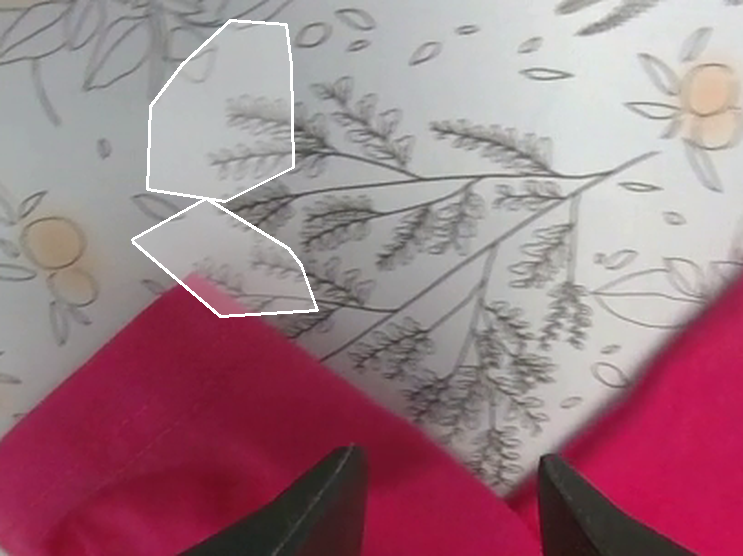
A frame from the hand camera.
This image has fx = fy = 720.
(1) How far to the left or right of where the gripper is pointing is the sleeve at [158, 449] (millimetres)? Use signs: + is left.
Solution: 66
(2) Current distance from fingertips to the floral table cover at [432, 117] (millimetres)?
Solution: 71
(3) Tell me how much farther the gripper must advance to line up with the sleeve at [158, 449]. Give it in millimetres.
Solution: 11
